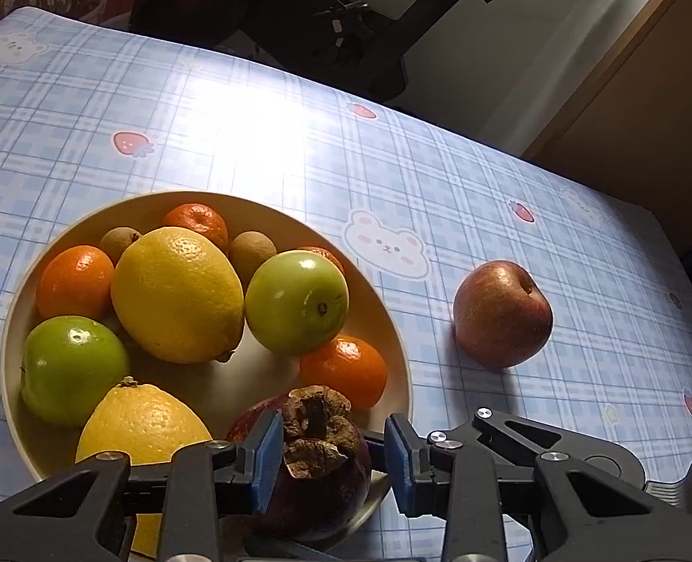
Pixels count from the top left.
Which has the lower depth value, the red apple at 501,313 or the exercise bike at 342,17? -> The red apple
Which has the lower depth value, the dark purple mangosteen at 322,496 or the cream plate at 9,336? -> The dark purple mangosteen
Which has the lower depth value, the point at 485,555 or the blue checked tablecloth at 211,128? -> The point at 485,555
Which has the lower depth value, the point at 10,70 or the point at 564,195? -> The point at 10,70
